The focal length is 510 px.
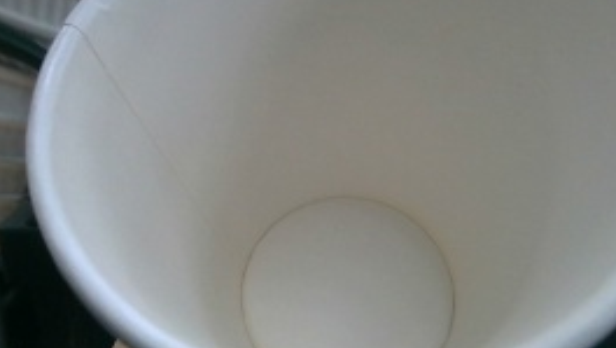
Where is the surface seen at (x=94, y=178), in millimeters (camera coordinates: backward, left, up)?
(-73, 31, -1)

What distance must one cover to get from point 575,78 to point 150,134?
6.9 cm

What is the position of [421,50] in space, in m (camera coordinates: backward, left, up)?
(-0.096, -0.021, 0.023)

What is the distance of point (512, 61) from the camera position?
0.290ft

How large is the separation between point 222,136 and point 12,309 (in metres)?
0.046

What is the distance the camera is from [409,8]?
0.305ft

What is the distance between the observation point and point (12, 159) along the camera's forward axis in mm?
153

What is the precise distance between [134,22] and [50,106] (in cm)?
1.9

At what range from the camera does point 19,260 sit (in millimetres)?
71

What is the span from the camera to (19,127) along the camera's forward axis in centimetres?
14.7

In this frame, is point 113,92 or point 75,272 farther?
point 113,92

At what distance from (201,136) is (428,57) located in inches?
1.79

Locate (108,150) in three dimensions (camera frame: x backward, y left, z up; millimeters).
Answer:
(-78, 31, 4)

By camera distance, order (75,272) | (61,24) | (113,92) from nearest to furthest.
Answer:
(75,272), (113,92), (61,24)

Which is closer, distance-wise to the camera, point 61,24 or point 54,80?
point 54,80

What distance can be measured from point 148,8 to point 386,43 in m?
0.044

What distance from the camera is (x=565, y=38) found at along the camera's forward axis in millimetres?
79

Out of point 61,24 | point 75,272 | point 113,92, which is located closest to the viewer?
point 75,272

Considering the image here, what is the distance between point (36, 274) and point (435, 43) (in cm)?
7.7

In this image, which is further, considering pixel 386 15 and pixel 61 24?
pixel 61 24

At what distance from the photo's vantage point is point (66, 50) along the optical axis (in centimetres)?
7.1

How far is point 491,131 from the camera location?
0.312 ft

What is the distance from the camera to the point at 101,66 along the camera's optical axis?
0.076m
